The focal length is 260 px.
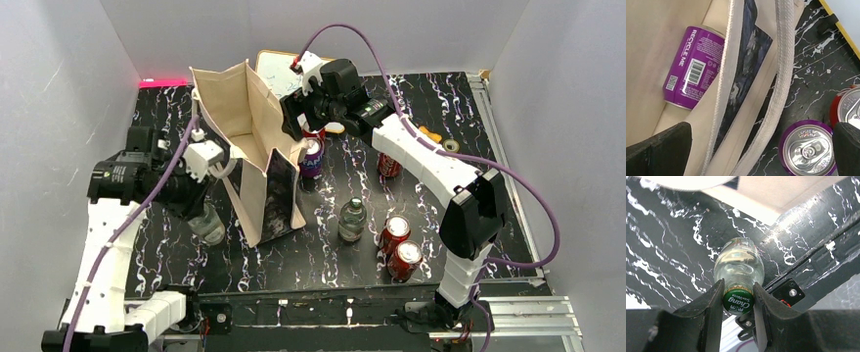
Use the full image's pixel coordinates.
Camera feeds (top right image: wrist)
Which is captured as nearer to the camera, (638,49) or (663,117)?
(638,49)

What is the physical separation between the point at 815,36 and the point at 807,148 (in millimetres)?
201

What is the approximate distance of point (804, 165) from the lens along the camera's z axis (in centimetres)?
25.0

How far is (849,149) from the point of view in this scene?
0.116 m

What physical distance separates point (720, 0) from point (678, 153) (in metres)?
0.343

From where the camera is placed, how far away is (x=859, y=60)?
1.210 ft

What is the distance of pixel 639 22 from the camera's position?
0.314m

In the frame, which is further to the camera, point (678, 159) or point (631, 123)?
point (631, 123)

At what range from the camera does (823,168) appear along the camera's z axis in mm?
247

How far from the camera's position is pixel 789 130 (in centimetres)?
26.4

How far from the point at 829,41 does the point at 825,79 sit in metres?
0.059

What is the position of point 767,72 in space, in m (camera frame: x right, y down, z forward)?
(0.036, -0.022, 0.388)

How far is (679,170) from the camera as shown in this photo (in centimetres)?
13.5

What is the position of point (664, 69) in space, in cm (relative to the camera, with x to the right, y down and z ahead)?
(-10.8, -2.5, 37.9)

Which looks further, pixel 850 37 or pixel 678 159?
pixel 850 37

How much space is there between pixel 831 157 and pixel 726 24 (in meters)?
0.267

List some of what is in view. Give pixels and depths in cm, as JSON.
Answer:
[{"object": "purple can", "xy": [807, 151], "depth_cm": 25.1}]

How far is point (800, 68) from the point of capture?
386 mm
